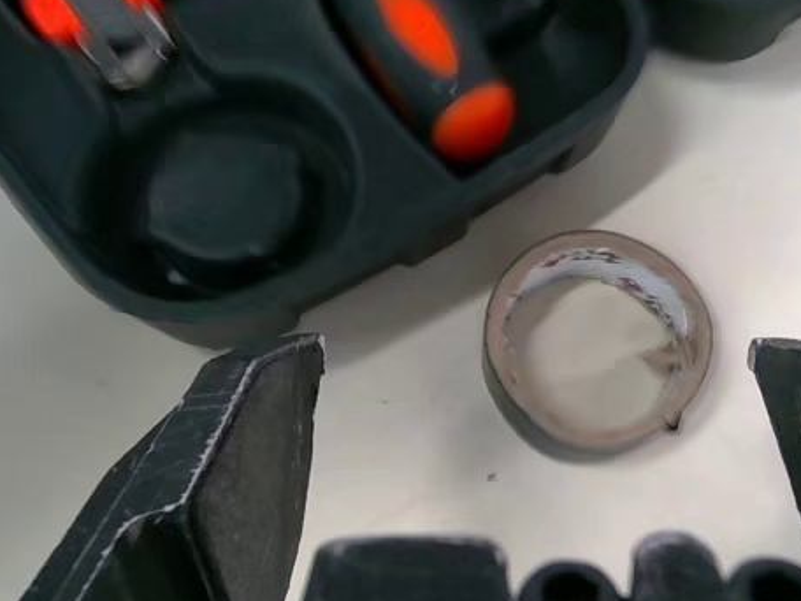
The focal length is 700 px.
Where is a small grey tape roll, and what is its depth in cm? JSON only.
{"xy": [613, 260], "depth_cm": 15.5}
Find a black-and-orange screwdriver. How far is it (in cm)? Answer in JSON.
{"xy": [415, 34], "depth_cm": 15.9}
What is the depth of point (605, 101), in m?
0.151
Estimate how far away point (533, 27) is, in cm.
17.8
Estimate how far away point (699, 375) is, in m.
0.148
